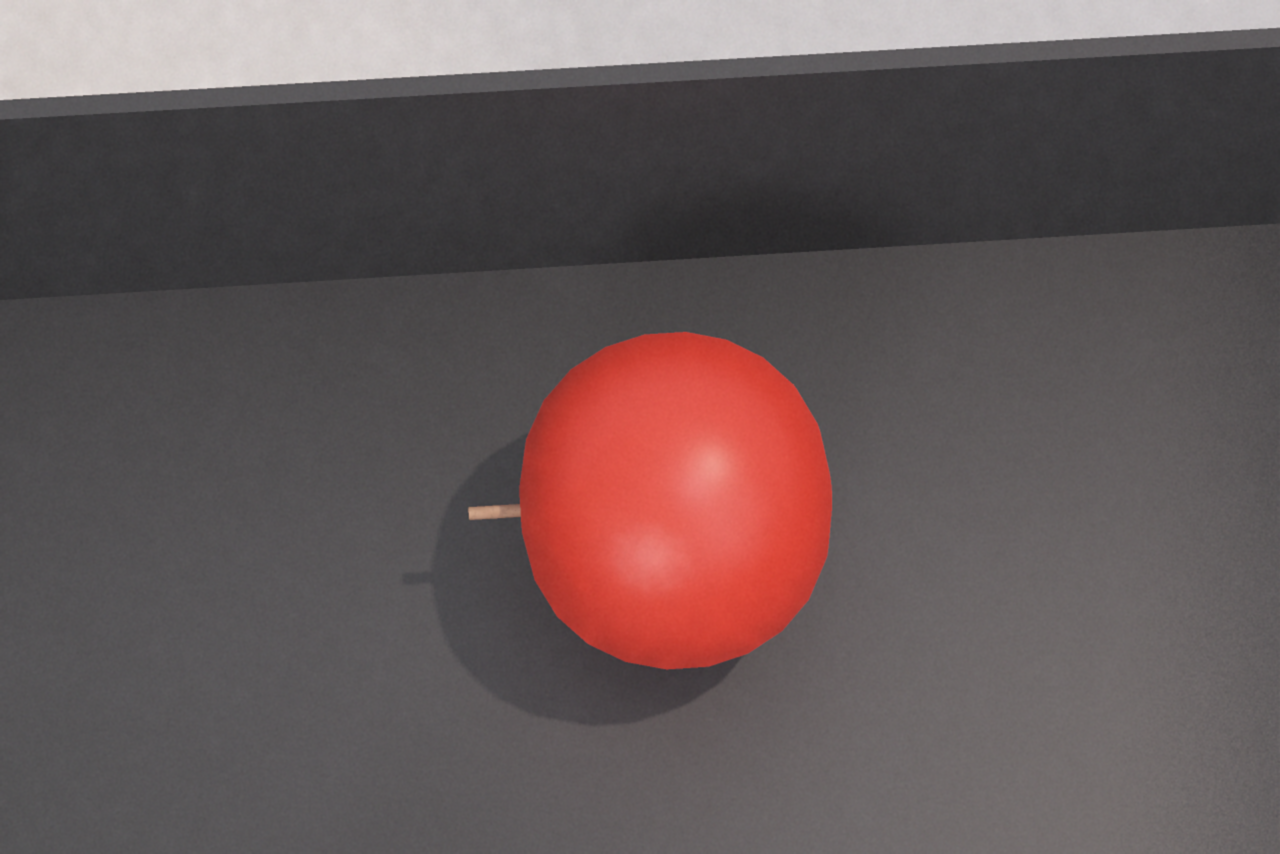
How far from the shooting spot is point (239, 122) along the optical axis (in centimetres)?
38.7

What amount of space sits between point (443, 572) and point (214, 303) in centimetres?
8.3

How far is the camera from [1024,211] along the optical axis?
0.44 metres

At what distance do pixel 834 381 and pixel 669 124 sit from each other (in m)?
0.07

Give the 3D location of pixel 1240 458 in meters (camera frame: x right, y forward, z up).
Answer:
(0.130, 0.432, -0.007)

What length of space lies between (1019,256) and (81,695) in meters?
0.23

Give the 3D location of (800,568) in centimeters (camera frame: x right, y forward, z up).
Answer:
(3.0, 37.3, -2.6)

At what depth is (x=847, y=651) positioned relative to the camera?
414mm

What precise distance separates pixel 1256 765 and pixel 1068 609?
0.159ft

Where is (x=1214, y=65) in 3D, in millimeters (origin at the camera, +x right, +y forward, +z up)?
(113, 393, 71)

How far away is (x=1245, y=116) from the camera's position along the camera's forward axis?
0.41 meters

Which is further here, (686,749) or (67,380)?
(67,380)

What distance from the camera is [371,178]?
0.41 metres

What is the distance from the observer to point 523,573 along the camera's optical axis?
421 millimetres

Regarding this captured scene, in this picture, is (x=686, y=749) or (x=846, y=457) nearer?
(x=686, y=749)

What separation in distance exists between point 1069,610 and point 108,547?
0.20 metres

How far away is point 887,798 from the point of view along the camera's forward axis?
1.318ft

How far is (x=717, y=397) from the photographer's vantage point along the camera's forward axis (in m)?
0.37

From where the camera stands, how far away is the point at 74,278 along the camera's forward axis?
17.29 inches

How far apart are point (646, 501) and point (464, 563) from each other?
0.242 ft
